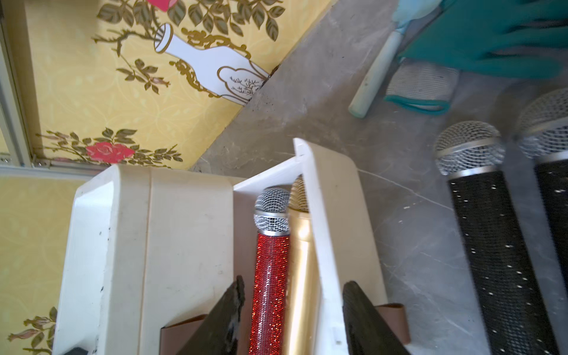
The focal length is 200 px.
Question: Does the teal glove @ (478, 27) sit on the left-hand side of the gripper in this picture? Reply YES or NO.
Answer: NO

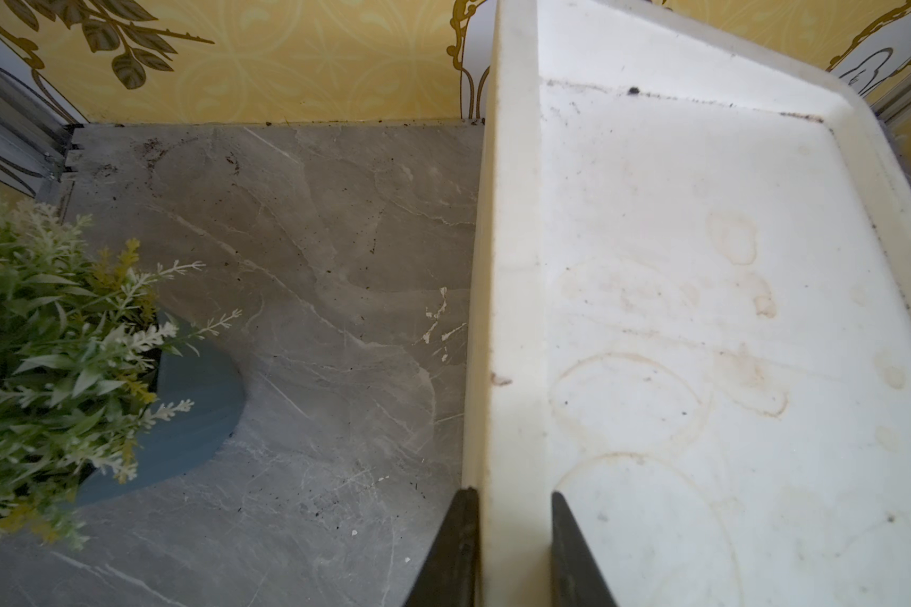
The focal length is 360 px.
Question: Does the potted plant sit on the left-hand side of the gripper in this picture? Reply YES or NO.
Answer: YES

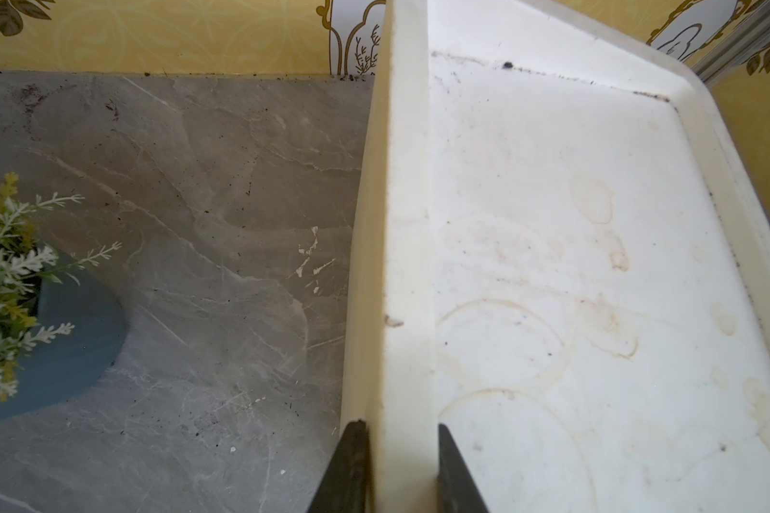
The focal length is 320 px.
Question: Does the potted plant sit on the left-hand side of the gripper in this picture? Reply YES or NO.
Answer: YES

